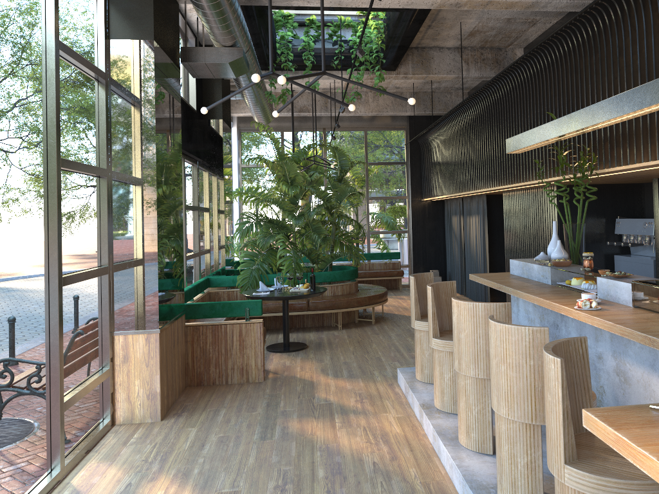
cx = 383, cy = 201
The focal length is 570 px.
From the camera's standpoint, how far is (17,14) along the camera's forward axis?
3484 millimetres

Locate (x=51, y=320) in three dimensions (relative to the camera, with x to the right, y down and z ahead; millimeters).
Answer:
(-2212, 791, 3806)

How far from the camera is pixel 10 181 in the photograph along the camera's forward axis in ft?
11.0

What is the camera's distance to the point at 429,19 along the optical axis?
8.06m

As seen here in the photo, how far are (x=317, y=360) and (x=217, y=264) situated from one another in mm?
2868

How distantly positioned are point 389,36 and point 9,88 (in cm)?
494

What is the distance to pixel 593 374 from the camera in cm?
427

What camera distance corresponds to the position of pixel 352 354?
7051 mm

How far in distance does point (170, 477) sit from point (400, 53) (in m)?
6.22

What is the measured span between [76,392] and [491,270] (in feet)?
24.6

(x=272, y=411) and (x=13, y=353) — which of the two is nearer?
(x=13, y=353)

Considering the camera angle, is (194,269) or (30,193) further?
(194,269)

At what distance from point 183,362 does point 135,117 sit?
8.19 ft

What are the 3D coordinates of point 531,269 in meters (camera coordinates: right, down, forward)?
(1.40, 0.65, 5.39)

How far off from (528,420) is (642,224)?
15.1 ft

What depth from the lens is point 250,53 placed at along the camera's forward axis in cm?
661

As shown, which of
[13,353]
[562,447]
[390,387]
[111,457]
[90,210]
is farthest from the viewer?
[390,387]

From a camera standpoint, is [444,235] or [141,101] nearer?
[141,101]

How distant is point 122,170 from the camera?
488 cm

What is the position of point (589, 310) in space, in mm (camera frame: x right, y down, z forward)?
(1311, 697, 3648)

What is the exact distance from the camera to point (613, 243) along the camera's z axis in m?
7.19

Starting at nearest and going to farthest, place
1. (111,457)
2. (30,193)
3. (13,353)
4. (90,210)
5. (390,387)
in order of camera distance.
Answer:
(13,353), (30,193), (111,457), (90,210), (390,387)

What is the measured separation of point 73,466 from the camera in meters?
3.99
